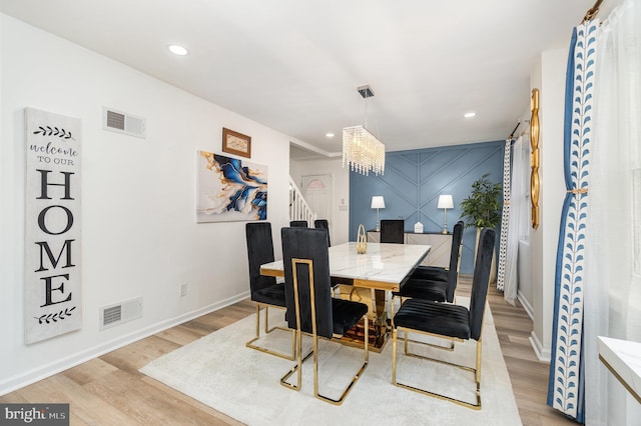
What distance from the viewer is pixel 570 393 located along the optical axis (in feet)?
5.27

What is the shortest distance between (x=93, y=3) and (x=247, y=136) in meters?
2.26

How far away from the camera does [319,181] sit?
7.02m

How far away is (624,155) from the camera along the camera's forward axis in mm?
1355

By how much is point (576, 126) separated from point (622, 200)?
1.63 ft

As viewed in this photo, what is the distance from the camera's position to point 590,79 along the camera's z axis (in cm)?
155

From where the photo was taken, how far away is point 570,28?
79.0 inches

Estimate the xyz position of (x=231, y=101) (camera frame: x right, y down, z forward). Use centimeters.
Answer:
(-106, -134, 340)

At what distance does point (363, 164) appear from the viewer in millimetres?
3232

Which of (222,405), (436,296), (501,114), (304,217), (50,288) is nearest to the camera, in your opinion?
(222,405)

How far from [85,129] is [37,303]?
136 cm

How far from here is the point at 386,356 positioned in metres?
2.38

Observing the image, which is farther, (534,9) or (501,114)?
(501,114)

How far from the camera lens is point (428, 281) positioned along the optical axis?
293cm

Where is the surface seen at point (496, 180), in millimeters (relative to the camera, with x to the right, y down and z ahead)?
(3265, -605, 5258)

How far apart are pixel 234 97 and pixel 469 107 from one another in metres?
2.87

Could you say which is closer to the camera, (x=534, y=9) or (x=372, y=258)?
(x=534, y=9)

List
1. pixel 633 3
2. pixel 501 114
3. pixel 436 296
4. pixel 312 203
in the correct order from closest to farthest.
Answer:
pixel 633 3 < pixel 436 296 < pixel 501 114 < pixel 312 203

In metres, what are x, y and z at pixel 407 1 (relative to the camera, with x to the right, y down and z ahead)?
(0.53, -1.30, 1.73)

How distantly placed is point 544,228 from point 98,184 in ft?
12.3

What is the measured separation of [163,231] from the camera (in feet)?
9.61

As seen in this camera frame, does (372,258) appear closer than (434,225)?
Yes

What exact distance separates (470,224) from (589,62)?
12.9 feet
